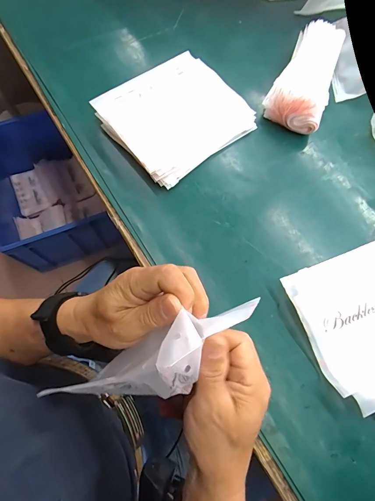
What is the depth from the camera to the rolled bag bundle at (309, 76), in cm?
47.7
